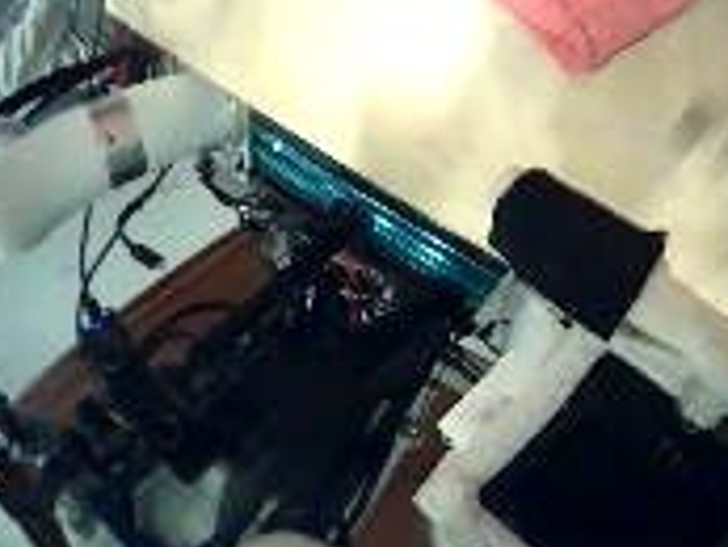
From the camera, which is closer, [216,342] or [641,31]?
[641,31]

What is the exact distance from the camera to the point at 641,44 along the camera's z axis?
0.073 meters

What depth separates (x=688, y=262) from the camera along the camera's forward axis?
0.384ft

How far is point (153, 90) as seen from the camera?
27.6cm

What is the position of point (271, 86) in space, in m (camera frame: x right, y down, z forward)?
(-0.081, -0.143, 0.224)

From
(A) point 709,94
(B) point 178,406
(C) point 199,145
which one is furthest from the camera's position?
(C) point 199,145

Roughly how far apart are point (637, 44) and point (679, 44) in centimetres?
1.9

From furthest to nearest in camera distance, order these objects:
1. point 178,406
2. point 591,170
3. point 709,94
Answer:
point 178,406 → point 591,170 → point 709,94

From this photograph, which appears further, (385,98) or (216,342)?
(216,342)

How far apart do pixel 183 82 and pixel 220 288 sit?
144.7cm

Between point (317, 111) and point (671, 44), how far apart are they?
0.217 meters

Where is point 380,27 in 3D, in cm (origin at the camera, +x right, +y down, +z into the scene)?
(0.3, -13.4, 14.1)

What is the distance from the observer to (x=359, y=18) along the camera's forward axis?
14.5 centimetres

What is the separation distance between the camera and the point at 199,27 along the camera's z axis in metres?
0.238

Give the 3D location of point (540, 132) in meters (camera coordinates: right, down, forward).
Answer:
(0.086, -0.067, 0.128)

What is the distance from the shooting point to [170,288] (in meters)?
1.476

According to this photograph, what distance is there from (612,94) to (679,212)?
7.2 centimetres

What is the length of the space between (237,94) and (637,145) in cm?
31.2

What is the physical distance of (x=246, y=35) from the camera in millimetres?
208

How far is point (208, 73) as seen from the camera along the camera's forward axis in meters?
0.271

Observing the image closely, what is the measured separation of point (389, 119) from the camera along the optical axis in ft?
0.585

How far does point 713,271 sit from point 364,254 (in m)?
0.316

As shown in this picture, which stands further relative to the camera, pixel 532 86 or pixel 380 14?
pixel 380 14
